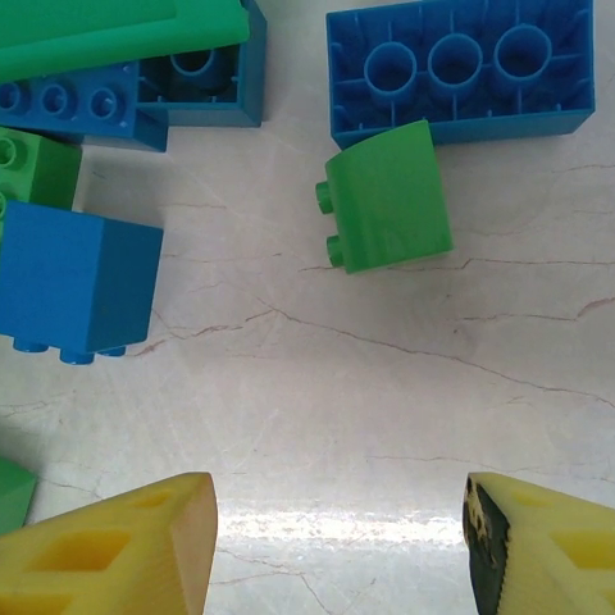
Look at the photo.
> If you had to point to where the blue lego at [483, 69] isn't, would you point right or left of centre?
left
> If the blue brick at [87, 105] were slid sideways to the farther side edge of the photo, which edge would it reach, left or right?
right
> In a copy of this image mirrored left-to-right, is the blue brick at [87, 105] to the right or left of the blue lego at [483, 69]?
right
